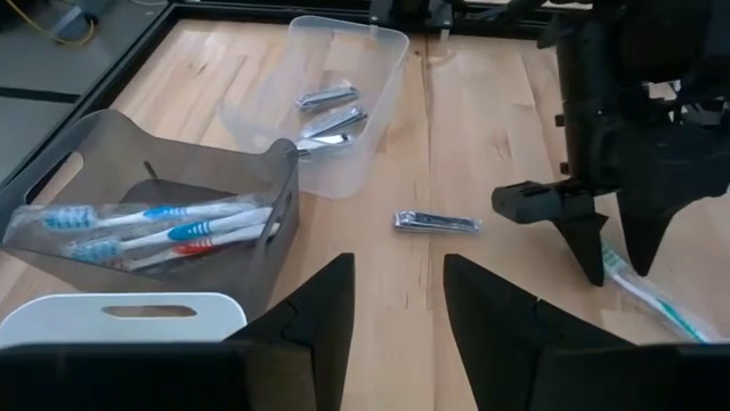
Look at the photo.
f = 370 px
end effector tip to the white-blue toothbrush at column 74, row 217 distance (cm) ... 27.3
